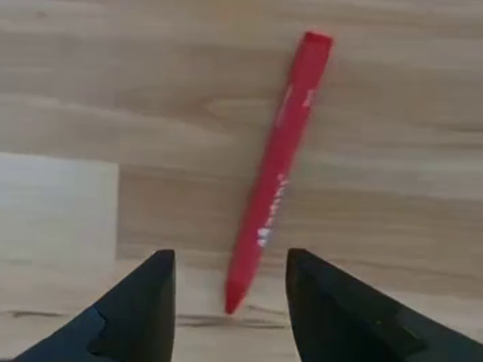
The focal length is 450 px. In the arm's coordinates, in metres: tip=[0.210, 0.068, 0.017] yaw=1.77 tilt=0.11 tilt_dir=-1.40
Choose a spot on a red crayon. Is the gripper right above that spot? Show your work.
Red crayon: pixel (273, 174)
Going straight down, the gripper lands at: (237, 221)
Error right in the picture ~ 0.009 m
Error up in the picture ~ 0.015 m
Picture right, in the arm's axes = (cos(yaw), sin(yaw)) = (cos(1.77), sin(1.77)) = (-0.198, 0.980)
Picture up, in the arm's axes = (-sin(yaw), cos(yaw)) = (-0.980, -0.198)
Move = error right * picture right + error up * picture up = 0.009 * (-0.198, 0.980) + 0.015 * (-0.980, -0.198) = (-0.016, 0.006) m
Target = tip + move = (0.210, 0.068) + (-0.016, 0.006) = (0.194, 0.074) m
Length of the move = sqrt((-0.016)**2 + 0.006**2) = 0.017 m
Lined up (within 0.02 m)? 0.017 < 0.02, so yes
